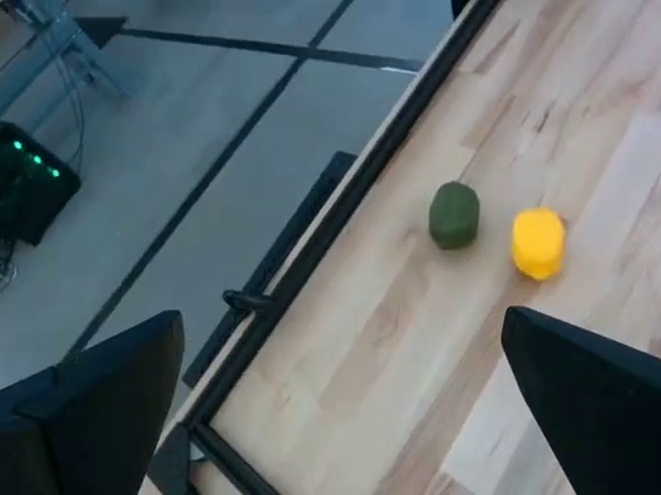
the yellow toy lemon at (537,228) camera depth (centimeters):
40.5
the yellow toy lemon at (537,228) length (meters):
0.068
